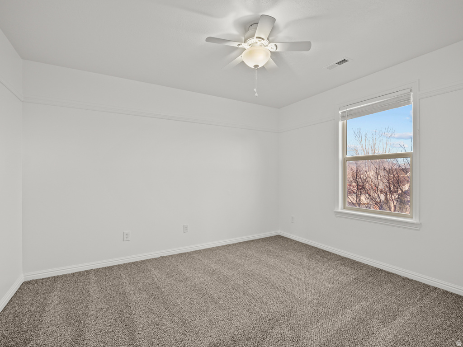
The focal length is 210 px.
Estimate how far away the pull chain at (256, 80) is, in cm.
186.0
